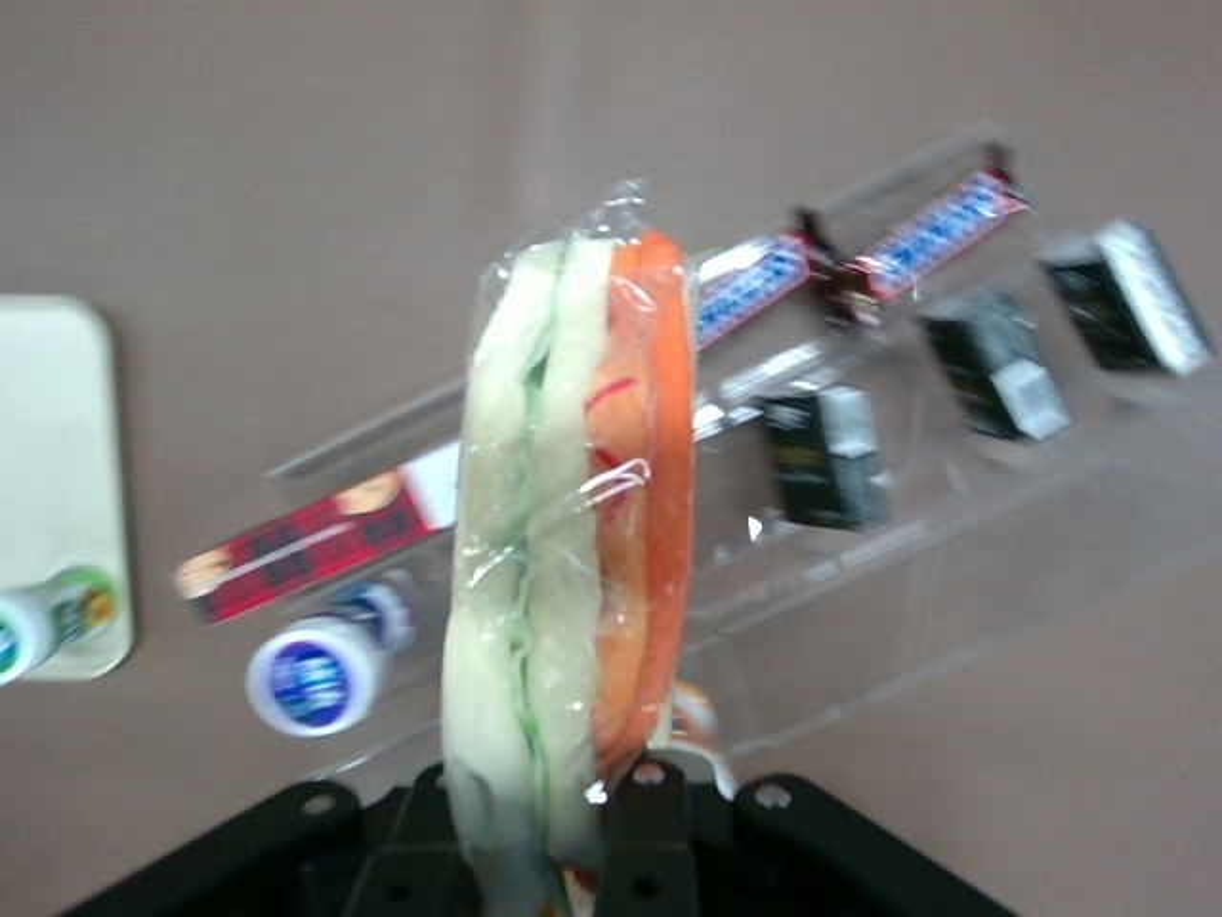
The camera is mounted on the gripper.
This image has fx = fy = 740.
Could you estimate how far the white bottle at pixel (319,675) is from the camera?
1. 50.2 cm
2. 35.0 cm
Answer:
2.
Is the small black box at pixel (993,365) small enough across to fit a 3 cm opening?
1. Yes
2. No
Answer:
2.
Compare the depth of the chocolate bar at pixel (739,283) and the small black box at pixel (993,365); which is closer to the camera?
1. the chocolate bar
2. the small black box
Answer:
2.
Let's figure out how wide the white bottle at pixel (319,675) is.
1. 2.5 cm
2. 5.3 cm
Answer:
2.
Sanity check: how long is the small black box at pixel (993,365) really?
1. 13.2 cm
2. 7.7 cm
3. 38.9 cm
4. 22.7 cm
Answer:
2.
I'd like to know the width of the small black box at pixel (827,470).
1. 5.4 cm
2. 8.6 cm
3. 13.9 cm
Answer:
1.
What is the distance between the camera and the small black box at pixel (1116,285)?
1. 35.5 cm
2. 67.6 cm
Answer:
1.
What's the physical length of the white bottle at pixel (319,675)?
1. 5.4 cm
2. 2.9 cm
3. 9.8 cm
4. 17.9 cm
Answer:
3.
